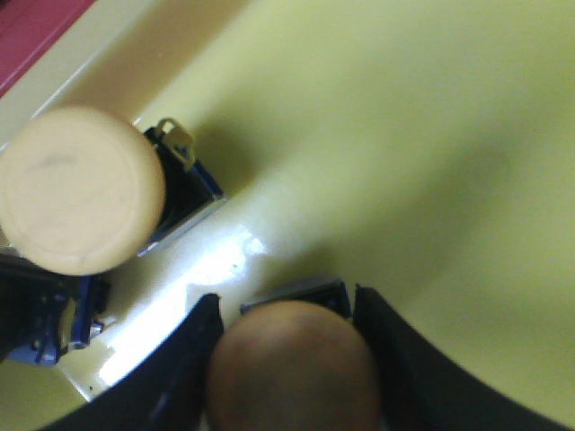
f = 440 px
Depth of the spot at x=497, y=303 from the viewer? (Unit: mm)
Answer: 166mm.
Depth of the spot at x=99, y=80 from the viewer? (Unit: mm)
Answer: 153mm.
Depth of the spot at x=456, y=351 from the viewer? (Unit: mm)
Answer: 167mm.
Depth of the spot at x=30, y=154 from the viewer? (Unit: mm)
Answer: 102mm.
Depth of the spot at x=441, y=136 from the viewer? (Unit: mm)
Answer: 169mm.
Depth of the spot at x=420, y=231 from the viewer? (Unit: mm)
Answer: 169mm.
